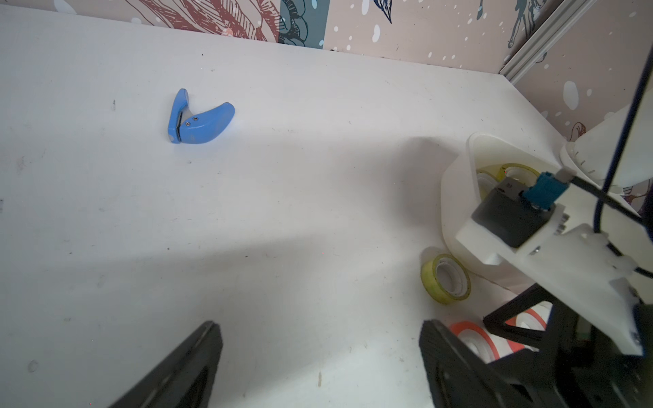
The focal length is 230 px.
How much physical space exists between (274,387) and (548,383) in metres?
0.154

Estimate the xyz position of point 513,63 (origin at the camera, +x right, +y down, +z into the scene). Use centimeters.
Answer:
(54.1, -36.0, 64.6)

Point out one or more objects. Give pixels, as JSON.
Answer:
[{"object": "shallow white storage box", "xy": [455, 198]}]

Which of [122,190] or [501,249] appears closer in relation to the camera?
[501,249]

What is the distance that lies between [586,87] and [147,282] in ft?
2.919

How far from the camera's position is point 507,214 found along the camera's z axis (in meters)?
0.150

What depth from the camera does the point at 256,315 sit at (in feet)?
0.569

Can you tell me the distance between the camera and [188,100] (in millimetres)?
245

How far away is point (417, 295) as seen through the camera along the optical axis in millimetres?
219

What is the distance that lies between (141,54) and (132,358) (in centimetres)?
30.8

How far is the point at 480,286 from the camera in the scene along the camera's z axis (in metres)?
0.245

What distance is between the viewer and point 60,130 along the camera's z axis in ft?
0.664

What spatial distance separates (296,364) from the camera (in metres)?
0.165

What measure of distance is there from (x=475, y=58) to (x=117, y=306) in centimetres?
82.4

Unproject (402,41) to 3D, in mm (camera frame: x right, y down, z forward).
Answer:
(176, -324, 502)

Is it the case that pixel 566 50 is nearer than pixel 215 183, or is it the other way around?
pixel 215 183

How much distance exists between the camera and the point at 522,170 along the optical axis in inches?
11.08

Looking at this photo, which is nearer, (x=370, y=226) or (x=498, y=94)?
(x=370, y=226)
